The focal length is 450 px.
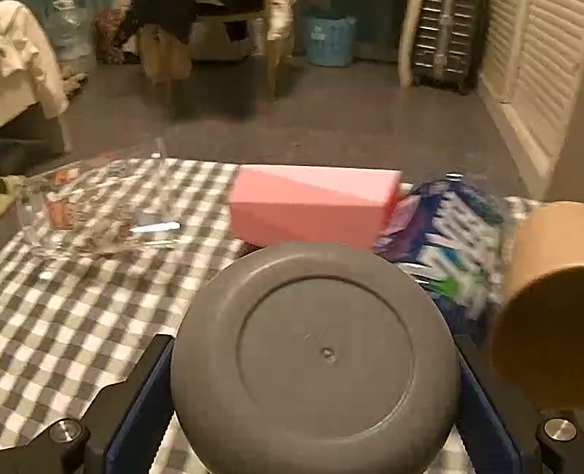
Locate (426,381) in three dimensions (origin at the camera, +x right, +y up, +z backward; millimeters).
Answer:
(28, -30, -87)

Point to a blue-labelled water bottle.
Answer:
(444, 245)

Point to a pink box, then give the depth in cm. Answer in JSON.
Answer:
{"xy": [313, 205], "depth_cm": 24.4}

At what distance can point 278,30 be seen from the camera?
1667 millimetres

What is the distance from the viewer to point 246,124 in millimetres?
1717

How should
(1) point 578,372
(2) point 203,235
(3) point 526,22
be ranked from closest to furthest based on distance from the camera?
(1) point 578,372 < (2) point 203,235 < (3) point 526,22

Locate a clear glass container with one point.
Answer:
(96, 216)

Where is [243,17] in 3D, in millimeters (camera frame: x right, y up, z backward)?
(-202, 881, -1634)

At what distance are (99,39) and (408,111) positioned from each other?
1.873 m

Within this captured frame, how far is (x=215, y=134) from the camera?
163.9cm

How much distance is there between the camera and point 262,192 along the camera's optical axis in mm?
260

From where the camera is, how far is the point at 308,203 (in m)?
0.245

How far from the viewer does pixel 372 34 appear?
2.347 metres

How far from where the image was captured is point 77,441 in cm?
7.1

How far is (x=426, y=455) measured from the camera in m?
0.084

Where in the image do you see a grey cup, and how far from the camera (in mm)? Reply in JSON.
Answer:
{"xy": [317, 375], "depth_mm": 87}

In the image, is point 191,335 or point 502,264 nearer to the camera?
point 191,335

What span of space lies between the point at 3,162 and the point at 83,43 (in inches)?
46.49

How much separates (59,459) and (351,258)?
78 millimetres

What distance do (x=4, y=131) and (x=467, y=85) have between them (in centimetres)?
219.4

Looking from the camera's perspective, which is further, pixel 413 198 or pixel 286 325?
pixel 413 198
